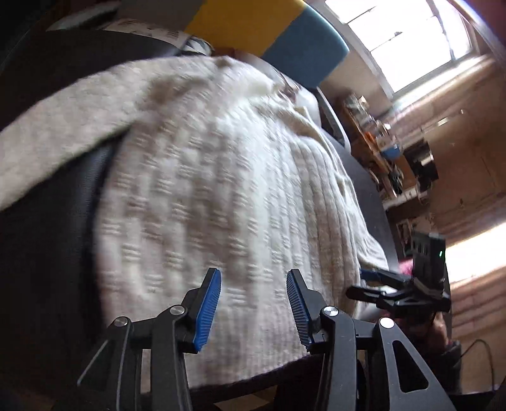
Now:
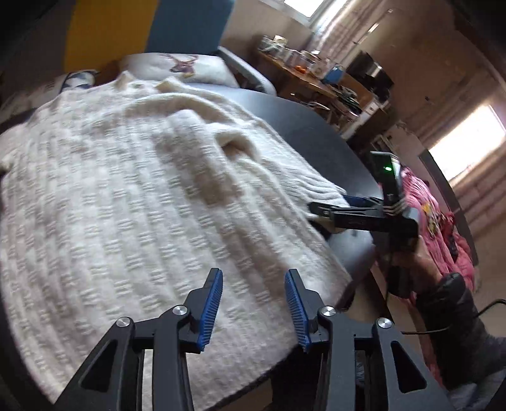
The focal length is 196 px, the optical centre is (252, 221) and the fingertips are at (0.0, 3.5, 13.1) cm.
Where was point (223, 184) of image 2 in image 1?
[335, 213]
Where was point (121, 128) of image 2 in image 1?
[270, 120]
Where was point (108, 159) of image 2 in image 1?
[261, 137]
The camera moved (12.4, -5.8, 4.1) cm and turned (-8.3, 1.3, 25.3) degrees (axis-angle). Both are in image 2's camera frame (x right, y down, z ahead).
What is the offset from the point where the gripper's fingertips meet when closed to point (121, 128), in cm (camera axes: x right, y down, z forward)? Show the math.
In image 1: (270, 120)
Lens distortion: too large to triangulate
Depth ≈ 20.5 cm
Right of the camera ≈ -18.3 cm
Down from the camera ≈ -13.0 cm
From the fingertips = (right, down, depth) - fingertips = (-18.3, -13.0, 20.5) - (0.0, 3.5, 13.1) = (-18.3, -16.5, 7.4) cm
Would closing now pinch that exact spot? no
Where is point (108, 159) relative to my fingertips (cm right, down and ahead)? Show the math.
In image 1: (261, 137)
Lens distortion: too large to triangulate
Depth ≈ 17.7 cm
Right of the camera ≈ -17.1 cm
Down from the camera ≈ -7.4 cm
From the fingertips = (right, down, depth) - fingertips = (-17.1, -7.4, 17.7) - (0.0, 3.5, 13.1) = (-17.1, -10.9, 4.6) cm
Would closing now pinch that exact spot? no
